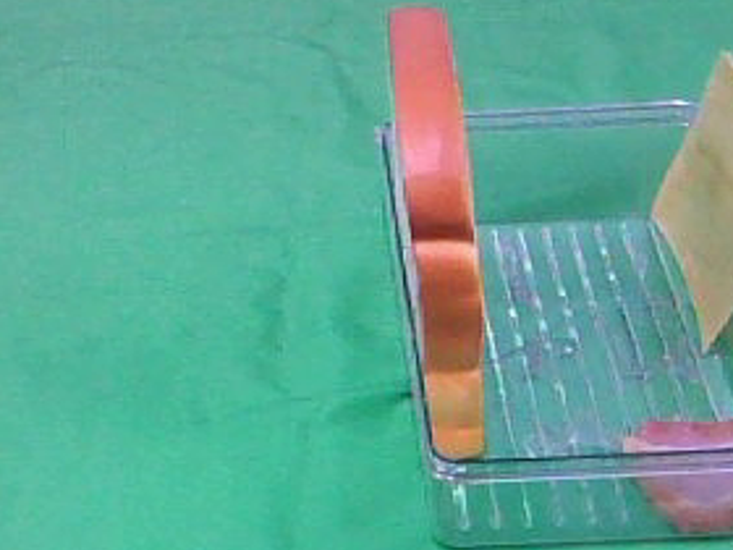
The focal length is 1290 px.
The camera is 359 millimeters above the table.
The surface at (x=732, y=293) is 31 millimeters above the table.
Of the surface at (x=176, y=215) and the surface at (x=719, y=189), the surface at (x=719, y=189) is higher.
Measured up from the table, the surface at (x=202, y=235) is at 0 millimeters.
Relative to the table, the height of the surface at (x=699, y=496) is 26 millimeters.
